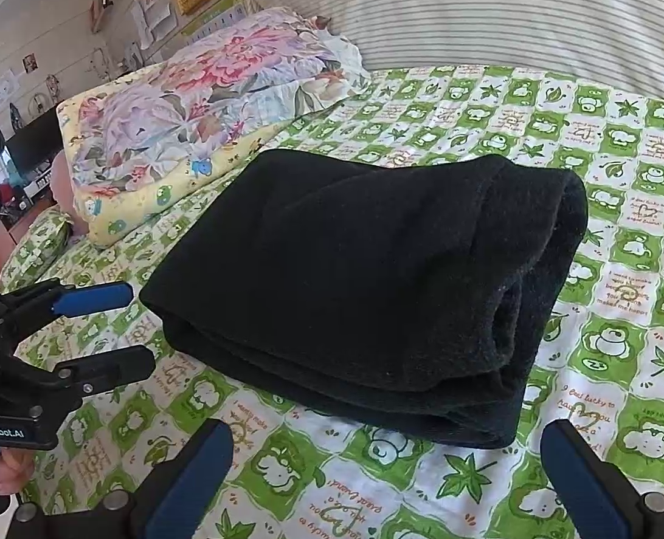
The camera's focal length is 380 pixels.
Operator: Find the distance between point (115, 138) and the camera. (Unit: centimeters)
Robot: approx. 45.5 cm
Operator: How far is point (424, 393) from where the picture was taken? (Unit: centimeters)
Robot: approx. 13.6 cm
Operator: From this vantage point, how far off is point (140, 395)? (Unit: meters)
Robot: approx. 0.239 m
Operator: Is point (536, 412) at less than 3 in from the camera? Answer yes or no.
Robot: no
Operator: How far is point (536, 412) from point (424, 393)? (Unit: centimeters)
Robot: approx. 6.8 cm
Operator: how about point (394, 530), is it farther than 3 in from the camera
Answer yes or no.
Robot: yes
